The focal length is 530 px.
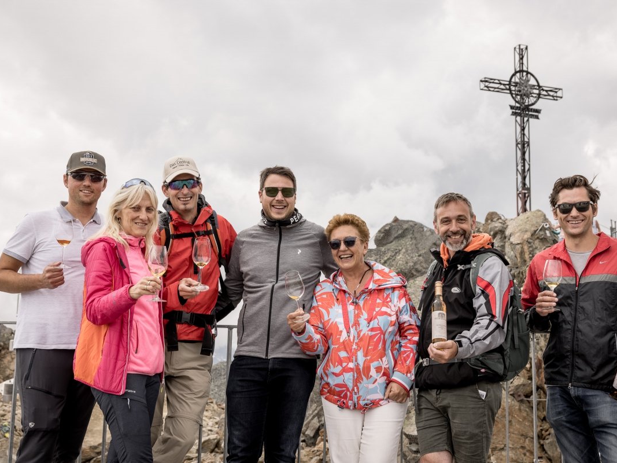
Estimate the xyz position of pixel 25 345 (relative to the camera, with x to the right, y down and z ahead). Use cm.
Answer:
(-211, 85, 402)

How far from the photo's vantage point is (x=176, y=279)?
4237 millimetres

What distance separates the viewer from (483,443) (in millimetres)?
3611

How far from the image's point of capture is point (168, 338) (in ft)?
13.5

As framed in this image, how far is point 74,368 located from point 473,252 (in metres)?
2.83

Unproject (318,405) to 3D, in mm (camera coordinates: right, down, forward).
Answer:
(256, 4517, 13841)

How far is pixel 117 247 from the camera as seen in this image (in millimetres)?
3541

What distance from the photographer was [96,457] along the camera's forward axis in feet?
30.0

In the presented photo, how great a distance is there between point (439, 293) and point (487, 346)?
1.55 feet

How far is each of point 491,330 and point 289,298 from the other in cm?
148

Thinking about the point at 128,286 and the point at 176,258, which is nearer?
the point at 128,286

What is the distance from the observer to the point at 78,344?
3487 mm

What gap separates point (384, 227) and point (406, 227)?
0.90 meters

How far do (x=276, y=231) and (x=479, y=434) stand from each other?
213 cm

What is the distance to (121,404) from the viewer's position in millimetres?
3307

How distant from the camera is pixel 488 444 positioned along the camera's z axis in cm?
375

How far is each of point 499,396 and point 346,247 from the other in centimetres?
151

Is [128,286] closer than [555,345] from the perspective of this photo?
Yes

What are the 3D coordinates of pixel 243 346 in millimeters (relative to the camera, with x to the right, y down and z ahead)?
(-504, 892, 4138)

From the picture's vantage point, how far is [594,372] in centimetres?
388
